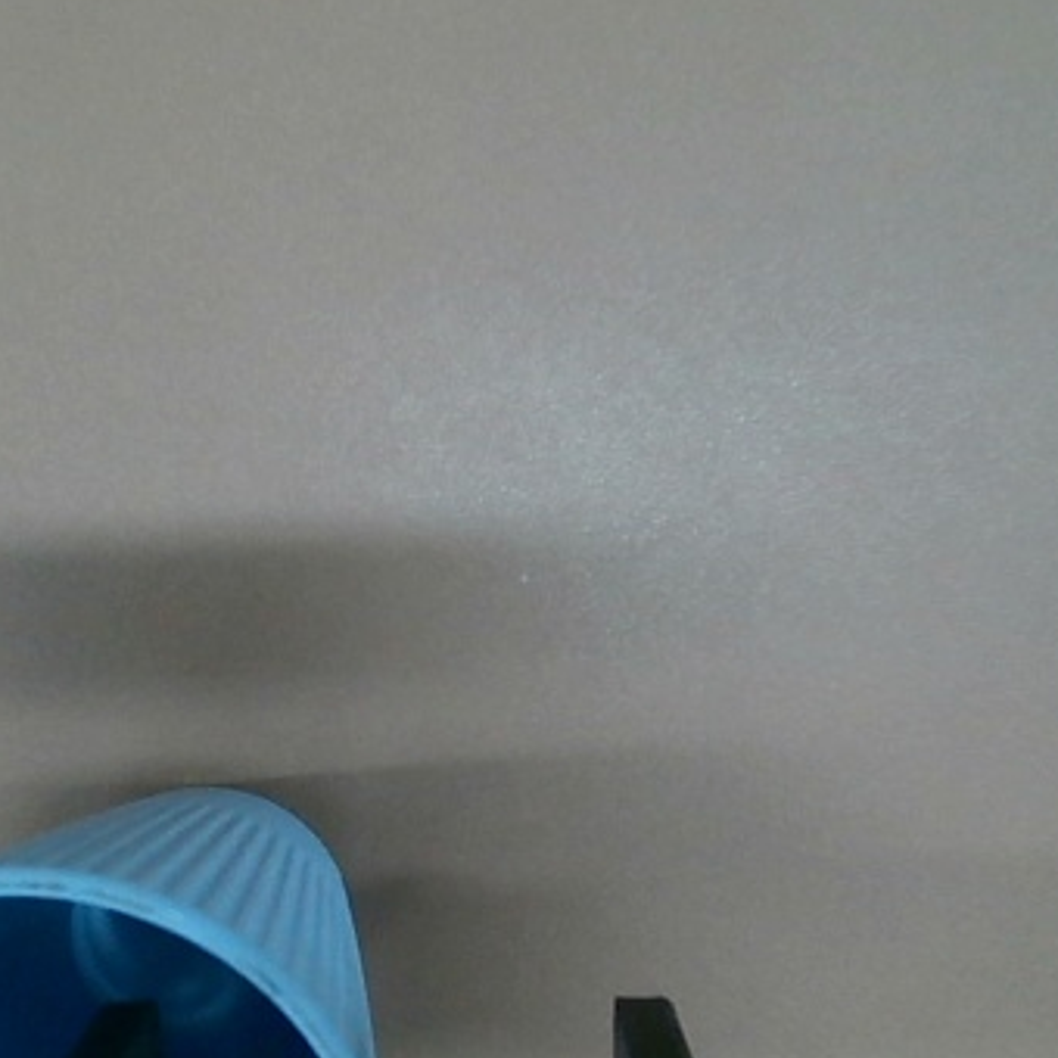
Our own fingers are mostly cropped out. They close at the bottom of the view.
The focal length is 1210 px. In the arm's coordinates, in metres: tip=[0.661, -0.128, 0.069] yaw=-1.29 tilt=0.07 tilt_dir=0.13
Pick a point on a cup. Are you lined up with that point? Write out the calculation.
Cup: pixel (194, 910)
Going straight down, the gripper lands at: (386, 1053)
Gap right in the image ≈ -0.020 m
Gap up in the image ≈ 0.027 m
Image right, in the arm's axes = (cos(yaw), sin(yaw)) = (cos(-1.29), sin(-1.29)) = (0.277, -0.961)
Image up, in the arm's axes = (-sin(yaw), cos(yaw)) = (0.961, 0.277)
Move = gap right · image right + gap up · image up = -0.020 · (0.277, -0.961) + 0.027 · (0.961, 0.277) = (0.020, 0.027) m
Target = tip + move = (0.661, -0.128) + (0.020, 0.027) = (0.681, -0.101) m
Length of the move = √(0.020² + 0.027²) = 0.034 m
Lined up (within 0.02 m)? 0.034 ≥ 0.02, so no
